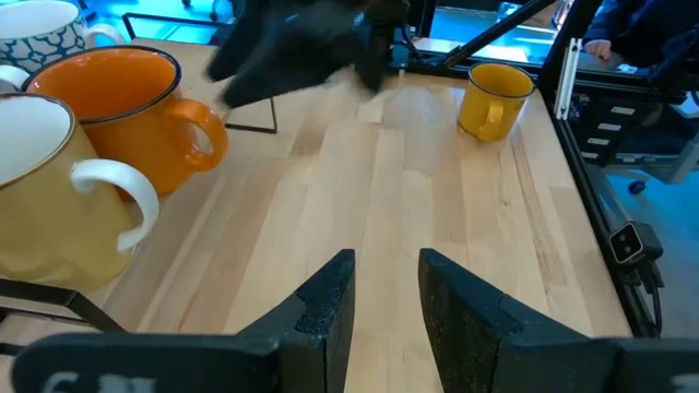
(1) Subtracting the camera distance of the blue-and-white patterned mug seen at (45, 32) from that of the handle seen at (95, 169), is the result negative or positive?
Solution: Negative.
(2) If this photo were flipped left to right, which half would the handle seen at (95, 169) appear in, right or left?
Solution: Right.
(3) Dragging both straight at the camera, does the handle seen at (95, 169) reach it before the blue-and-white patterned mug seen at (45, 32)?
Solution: Yes.
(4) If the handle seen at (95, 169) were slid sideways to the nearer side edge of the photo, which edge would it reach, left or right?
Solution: Left.
